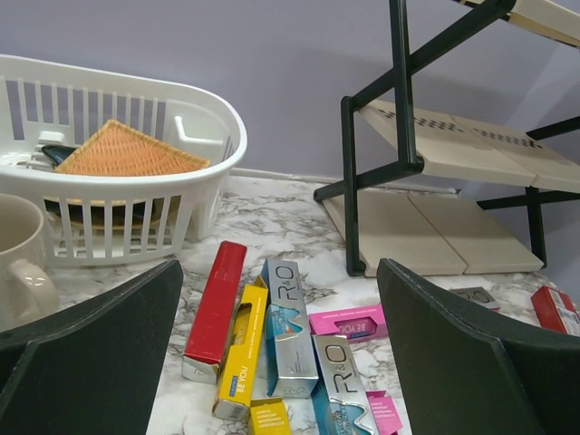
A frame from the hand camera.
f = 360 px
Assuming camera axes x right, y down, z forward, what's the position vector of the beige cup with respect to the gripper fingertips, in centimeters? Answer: -23.8, 4.9, 17.7
